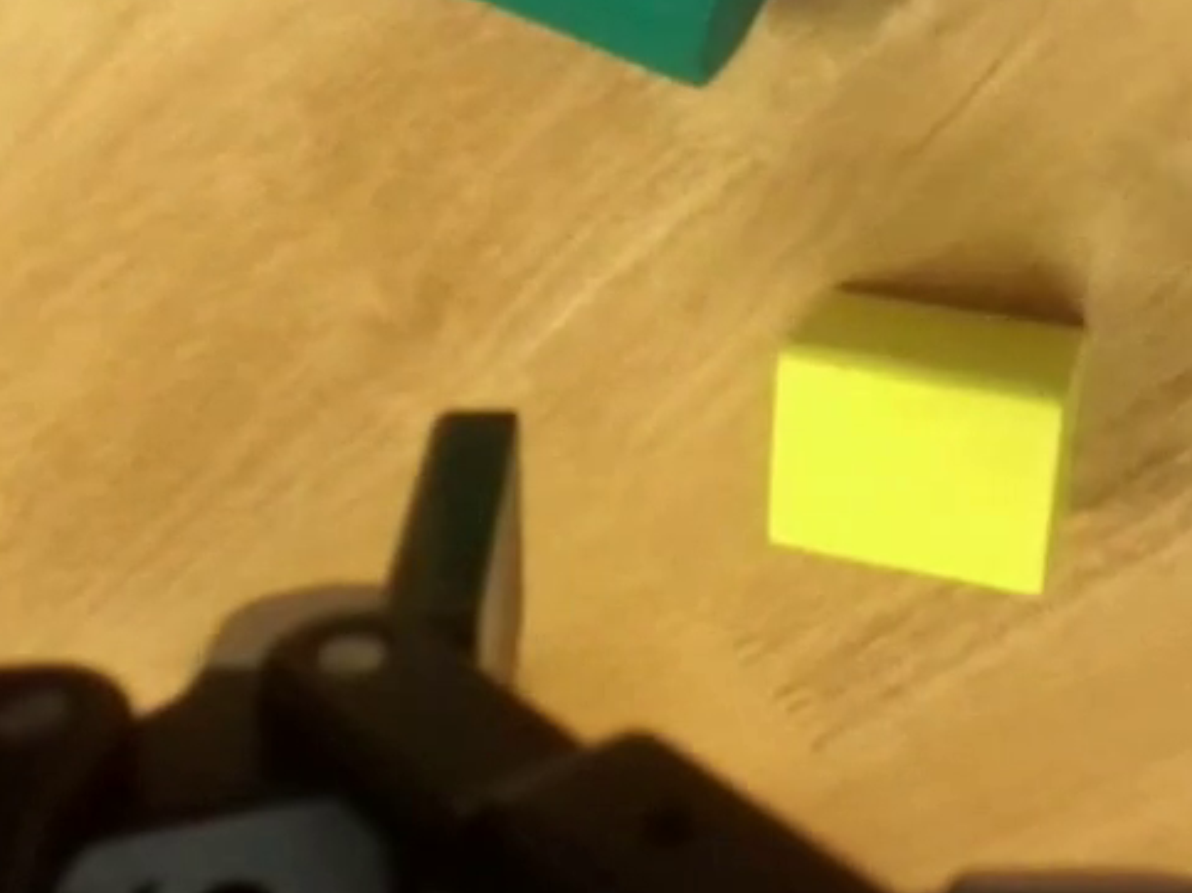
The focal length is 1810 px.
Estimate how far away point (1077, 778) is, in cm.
26.2
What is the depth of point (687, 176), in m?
0.241
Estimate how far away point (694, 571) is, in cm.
26.8
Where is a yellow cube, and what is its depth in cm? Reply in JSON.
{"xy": [921, 450], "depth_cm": 21.3}
